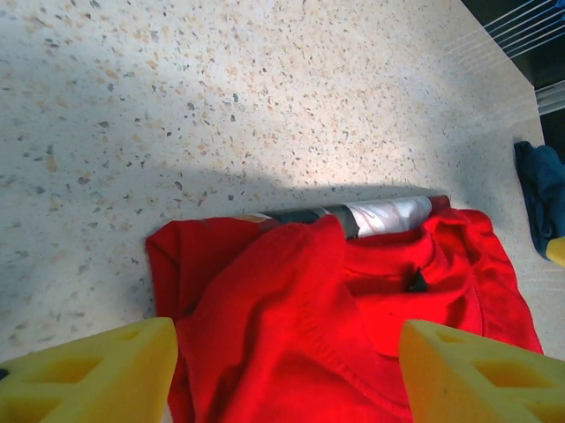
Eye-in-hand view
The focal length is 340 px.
range to the spot at x=11, y=306: 0.10 metres
lens-to-spot at x=294, y=293 distance: 0.13 metres
distance to the spot at x=448, y=13 minus distance to the spot at x=166, y=255: 0.27 metres
estimated 3D distance, the spot at x=563, y=186 to the spot at x=11, y=306: 0.58 metres
the spot at x=563, y=186-the spot at x=336, y=153 closer to camera: The spot at x=336, y=153
the spot at x=114, y=67 depth value: 0.13 metres
